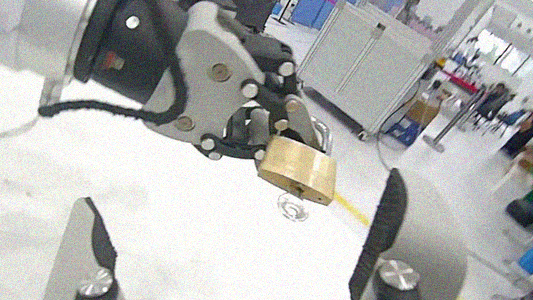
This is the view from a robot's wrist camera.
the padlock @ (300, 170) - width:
29 mm
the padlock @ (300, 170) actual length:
45 mm
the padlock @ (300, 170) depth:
197 mm
